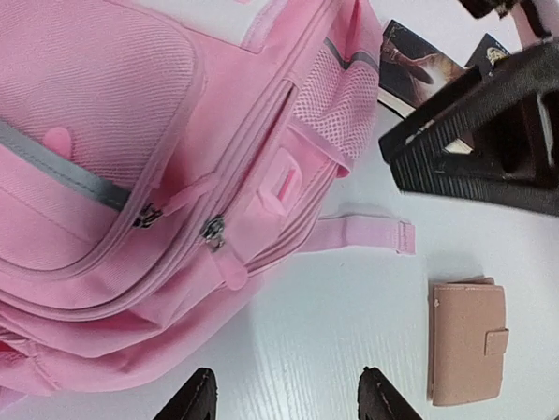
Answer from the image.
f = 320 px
> Would a person facing the camera see the pink strap at (350, 230) to the left of the tan wallet at (469, 337)?
no
> Shifting the tan wallet at (469, 337) which way, left or right in the camera view, would widen the horizontal gap between it and the pink strap at (350, 230)?
right
